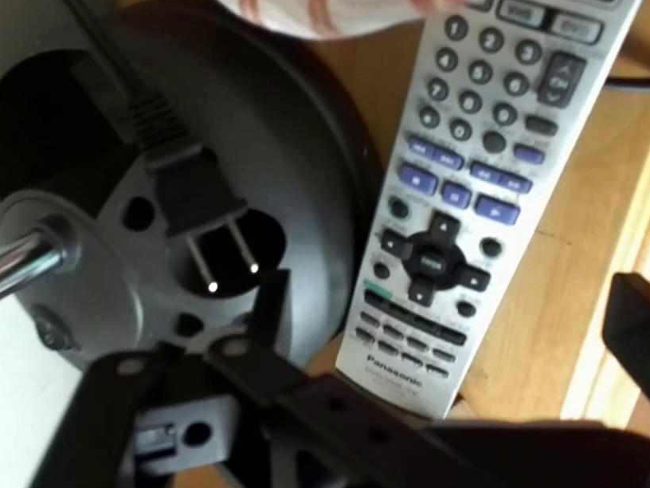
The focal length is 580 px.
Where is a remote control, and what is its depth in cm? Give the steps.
Position in the image: (516, 57)
Endpoints: (403, 112), (555, 182)
Apparent size = √((555 - 403)² + (182 - 112)²) = 167 px
True size ≈ 5.0 cm
Distance = focal length × true size / apparent size = 580 × 5.0 / 167 = 17.4 cm
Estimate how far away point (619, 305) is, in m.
0.15
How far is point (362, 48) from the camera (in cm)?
22.3
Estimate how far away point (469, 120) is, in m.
0.17
